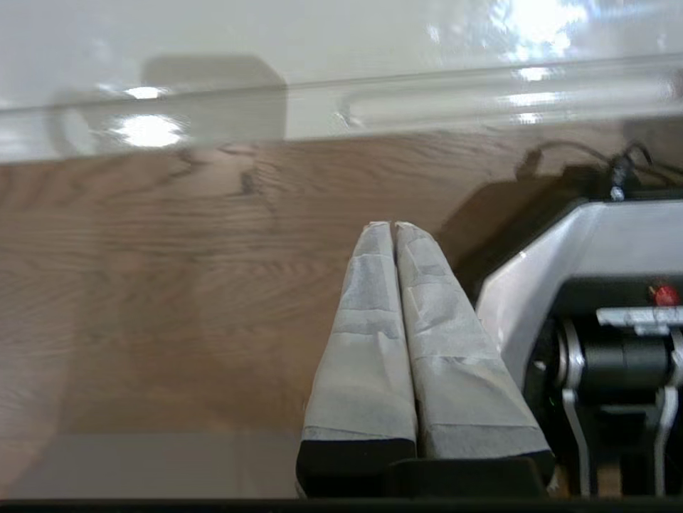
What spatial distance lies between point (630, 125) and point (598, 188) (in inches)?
10.11

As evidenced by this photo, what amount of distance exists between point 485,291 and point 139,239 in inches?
24.37

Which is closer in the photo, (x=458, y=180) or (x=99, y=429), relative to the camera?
(x=458, y=180)

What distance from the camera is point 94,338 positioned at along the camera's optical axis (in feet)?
3.060

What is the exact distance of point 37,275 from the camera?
893 millimetres

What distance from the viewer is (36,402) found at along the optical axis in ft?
3.285

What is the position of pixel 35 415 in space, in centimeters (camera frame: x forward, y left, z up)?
(101.3, 67.1, -34.8)

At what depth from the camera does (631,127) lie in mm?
728

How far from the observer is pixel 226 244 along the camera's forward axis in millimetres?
845

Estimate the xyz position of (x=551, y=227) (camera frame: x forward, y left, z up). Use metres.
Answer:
(0.546, -0.251, 0.034)

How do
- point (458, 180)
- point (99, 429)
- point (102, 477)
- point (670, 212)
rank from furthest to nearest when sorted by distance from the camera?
1. point (99, 429)
2. point (102, 477)
3. point (458, 180)
4. point (670, 212)

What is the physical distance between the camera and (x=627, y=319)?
58.3cm

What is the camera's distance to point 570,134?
0.737 m

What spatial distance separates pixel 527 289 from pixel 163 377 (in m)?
0.739

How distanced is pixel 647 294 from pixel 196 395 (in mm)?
826

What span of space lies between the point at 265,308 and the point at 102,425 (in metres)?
0.482

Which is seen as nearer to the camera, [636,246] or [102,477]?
[636,246]

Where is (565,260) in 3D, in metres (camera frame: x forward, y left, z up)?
(0.553, -0.272, -0.005)

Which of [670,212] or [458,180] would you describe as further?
[458,180]

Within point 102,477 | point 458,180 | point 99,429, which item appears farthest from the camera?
point 99,429

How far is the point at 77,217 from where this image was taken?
33.30 inches

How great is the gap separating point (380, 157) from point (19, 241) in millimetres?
688

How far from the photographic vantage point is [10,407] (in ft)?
3.315
